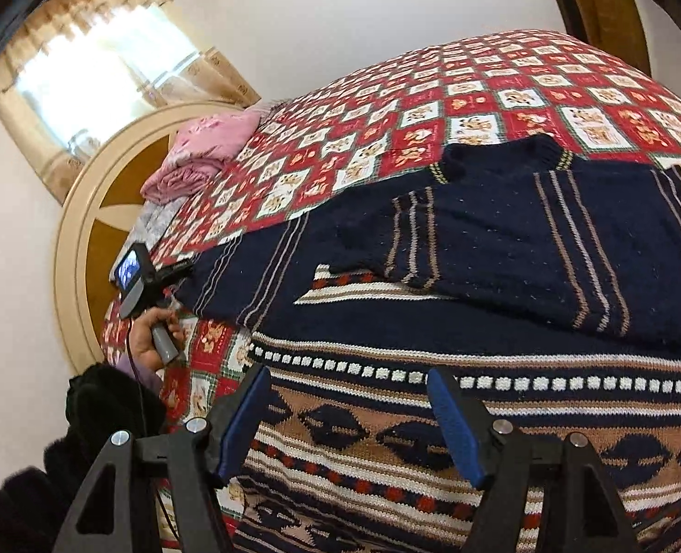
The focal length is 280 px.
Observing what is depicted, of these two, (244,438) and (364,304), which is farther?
(364,304)

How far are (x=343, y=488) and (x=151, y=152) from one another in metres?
1.612

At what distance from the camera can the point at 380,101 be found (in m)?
0.628

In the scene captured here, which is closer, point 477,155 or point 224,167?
point 477,155

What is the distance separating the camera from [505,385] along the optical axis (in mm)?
151

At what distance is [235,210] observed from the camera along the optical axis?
0.630 meters

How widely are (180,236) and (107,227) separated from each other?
1.998 feet

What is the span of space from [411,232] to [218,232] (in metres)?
0.476

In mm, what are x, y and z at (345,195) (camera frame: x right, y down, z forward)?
(5, -102, 348)

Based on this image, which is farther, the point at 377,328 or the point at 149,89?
the point at 149,89

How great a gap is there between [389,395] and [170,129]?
169.8 centimetres

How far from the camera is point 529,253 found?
0.184 m

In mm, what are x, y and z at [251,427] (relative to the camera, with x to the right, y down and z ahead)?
(-32, 52, 86)

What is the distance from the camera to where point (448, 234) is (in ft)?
0.773

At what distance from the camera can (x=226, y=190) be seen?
793 millimetres

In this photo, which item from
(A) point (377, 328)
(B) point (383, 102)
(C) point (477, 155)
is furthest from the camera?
(B) point (383, 102)

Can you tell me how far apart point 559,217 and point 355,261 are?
0.200 m

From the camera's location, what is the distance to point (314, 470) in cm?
19.3

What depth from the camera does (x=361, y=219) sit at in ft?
1.032

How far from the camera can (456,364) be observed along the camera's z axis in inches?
6.99

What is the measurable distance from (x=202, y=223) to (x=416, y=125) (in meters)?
0.604

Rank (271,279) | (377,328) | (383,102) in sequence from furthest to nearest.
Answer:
(383,102)
(271,279)
(377,328)

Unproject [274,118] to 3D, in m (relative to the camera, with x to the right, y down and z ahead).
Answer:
(-0.338, -0.806, 1.252)
